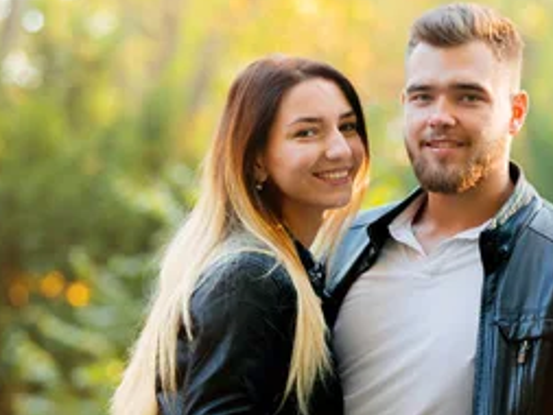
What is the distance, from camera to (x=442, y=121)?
2.74 metres

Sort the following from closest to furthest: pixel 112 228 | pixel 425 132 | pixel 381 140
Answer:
pixel 425 132, pixel 381 140, pixel 112 228

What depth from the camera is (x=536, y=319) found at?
2560 mm

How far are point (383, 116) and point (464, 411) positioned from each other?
19.7 feet

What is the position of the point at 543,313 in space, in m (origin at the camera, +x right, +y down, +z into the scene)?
(0.46, 0.18, 2.56)

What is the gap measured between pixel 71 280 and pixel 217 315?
8.26 meters

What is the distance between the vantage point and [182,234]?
2861 millimetres

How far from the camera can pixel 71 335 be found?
8.41 m

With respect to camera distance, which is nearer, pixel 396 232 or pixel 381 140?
pixel 396 232

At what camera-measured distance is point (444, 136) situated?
9.02 feet

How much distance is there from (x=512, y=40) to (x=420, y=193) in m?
0.36

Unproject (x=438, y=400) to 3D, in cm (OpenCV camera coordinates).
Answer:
(29, 34, 266)

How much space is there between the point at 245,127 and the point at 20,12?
1018 centimetres

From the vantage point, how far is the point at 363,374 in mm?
2745

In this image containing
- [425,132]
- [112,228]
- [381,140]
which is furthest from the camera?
[112,228]

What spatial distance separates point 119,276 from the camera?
29.8 ft

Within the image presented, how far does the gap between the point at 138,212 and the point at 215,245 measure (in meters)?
7.34

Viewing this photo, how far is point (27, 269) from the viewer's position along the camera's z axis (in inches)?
428

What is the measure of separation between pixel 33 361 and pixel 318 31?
9.59 metres

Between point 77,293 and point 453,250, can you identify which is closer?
point 453,250

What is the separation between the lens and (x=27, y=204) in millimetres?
10734

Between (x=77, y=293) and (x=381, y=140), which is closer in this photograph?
(x=381, y=140)

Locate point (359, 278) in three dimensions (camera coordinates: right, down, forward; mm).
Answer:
(159, 136, 2881)
